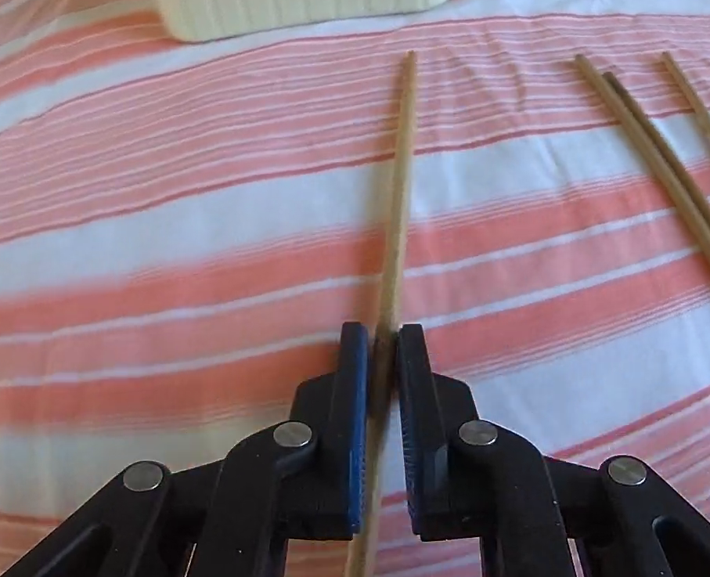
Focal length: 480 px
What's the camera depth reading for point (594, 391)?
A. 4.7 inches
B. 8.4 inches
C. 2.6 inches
A
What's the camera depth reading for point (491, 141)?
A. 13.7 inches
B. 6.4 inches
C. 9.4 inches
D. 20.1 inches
B
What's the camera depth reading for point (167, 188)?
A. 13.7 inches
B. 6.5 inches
B
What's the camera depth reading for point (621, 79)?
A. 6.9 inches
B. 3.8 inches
A
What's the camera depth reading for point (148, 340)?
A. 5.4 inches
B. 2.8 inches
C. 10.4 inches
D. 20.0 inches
A
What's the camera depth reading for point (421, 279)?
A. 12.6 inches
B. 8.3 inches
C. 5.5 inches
C
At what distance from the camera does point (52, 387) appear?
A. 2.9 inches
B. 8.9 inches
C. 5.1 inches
C
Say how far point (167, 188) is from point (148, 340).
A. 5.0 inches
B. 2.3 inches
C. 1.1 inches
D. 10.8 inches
B
